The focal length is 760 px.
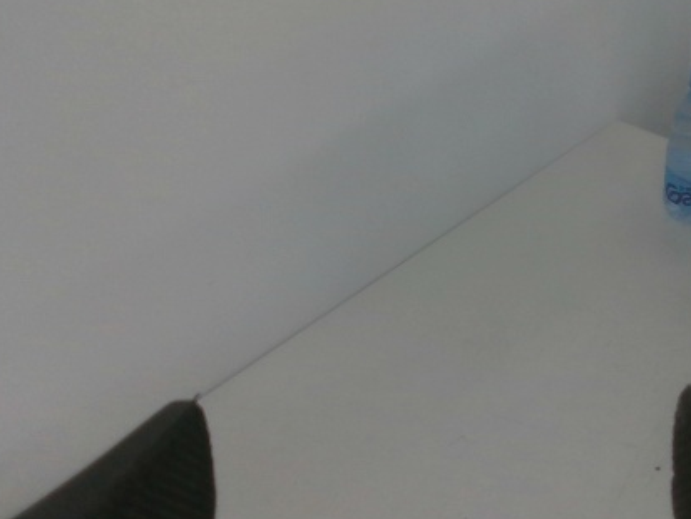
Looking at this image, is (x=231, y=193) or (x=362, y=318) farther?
(x=362, y=318)

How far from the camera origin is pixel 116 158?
56.7cm

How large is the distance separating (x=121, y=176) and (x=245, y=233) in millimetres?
123

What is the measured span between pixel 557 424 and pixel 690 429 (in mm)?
522

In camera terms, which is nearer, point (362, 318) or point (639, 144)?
point (362, 318)

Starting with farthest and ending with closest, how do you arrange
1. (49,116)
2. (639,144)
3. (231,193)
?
(639,144) → (231,193) → (49,116)

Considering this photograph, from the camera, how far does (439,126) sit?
2.405 ft

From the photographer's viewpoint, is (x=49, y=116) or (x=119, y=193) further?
(x=119, y=193)

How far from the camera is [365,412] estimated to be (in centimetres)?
66.4

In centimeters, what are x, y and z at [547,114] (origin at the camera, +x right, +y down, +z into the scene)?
(22.4, -16.1, 82.0)

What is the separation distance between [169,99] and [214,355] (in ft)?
0.826

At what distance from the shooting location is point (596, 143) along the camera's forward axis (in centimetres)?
86.0

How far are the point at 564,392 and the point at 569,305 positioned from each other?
10.0cm

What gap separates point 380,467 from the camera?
618 millimetres

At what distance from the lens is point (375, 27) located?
2.090 feet

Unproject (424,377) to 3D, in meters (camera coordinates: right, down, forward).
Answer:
(0.070, 0.106, 0.674)

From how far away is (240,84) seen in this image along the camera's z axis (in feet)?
1.946

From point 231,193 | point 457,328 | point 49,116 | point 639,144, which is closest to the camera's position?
point 49,116

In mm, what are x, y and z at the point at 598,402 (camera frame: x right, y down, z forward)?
(208, 118, 608)

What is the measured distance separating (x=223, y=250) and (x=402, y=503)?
256 mm

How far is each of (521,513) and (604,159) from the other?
44.3 cm

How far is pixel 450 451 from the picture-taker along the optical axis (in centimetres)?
61.2

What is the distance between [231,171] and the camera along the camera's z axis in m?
0.627
